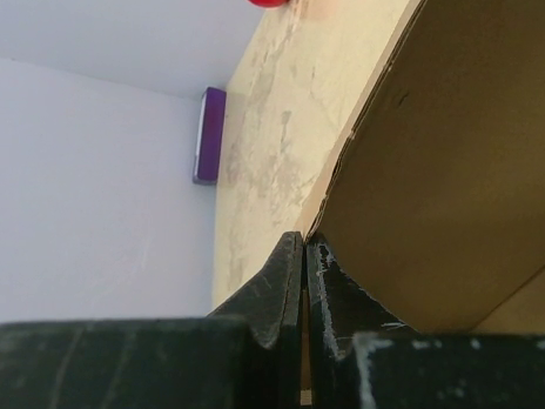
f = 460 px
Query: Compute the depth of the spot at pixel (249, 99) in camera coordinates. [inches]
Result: 29.8 inches
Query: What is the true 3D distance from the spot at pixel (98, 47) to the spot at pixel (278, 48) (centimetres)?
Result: 38.3 centimetres
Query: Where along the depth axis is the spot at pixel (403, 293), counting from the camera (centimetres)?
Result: 19.4 centimetres
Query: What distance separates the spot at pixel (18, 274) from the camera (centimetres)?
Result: 77.8 centimetres
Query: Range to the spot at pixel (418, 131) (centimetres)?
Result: 13.8 centimetres
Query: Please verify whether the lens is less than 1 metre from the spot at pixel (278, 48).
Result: Yes
